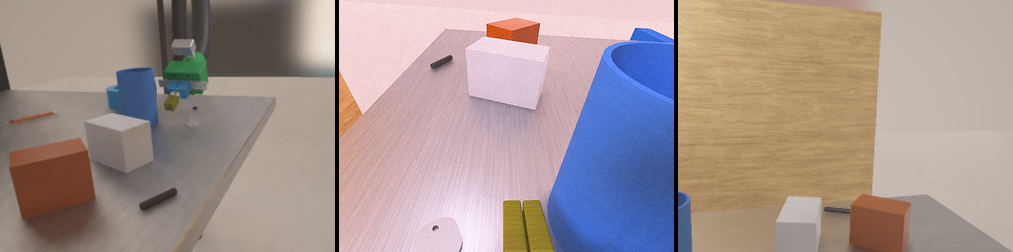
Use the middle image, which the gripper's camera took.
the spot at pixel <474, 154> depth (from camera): 18 centimeters
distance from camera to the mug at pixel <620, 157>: 7 centimeters
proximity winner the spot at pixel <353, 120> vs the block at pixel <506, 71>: the block at pixel <506, 71>
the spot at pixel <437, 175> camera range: 16 centimeters
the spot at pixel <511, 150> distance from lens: 19 centimeters
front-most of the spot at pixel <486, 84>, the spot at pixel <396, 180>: the spot at pixel <396, 180>
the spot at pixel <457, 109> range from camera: 23 centimeters
